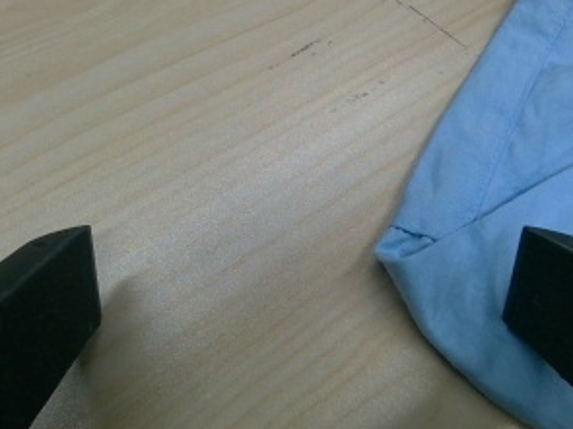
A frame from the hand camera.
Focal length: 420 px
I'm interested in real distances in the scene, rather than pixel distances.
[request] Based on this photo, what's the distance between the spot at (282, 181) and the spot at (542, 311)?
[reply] 2.6 in.
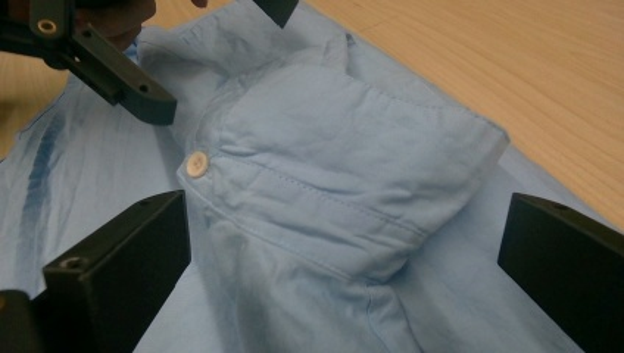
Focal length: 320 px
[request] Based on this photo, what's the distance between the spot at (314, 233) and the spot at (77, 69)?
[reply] 4.3 in.
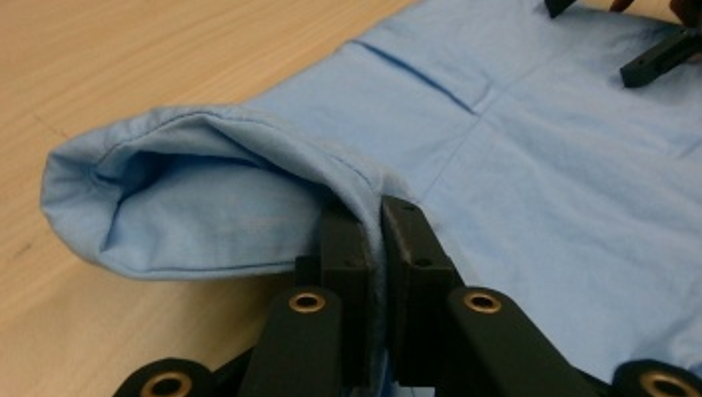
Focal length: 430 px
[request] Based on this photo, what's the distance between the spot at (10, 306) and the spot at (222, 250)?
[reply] 5.0 in.
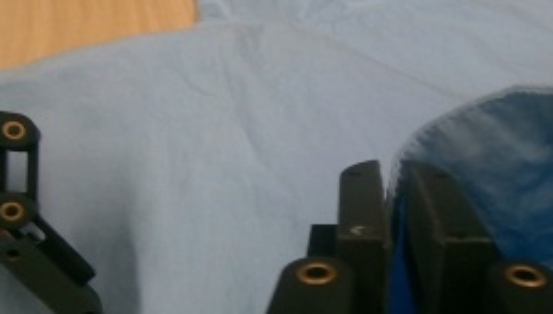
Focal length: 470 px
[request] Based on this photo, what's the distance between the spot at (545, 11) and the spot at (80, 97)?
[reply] 9.2 in.
